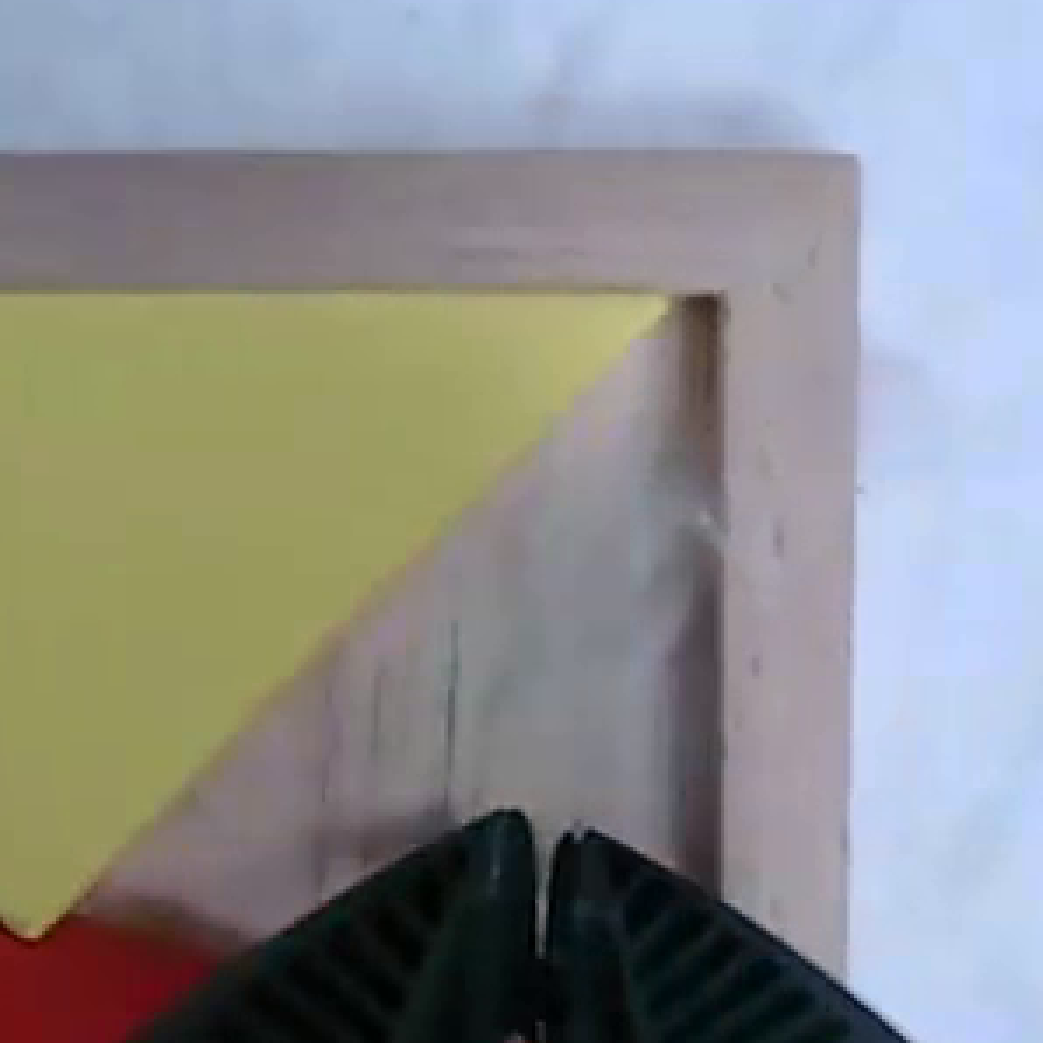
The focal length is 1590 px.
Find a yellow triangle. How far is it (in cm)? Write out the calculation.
Pixel: (19, 540)
Opposite edges: (57, 295), (57, 915)
Size in the image = 915 - 295 = 620 px
True size ≈ 5.4 cm
Distance = focal length × true size / size in the image = 1590 × 5.4 / 620 = 13.8 cm
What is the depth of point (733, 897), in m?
0.141
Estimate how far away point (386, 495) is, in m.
0.136
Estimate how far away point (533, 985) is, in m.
0.127
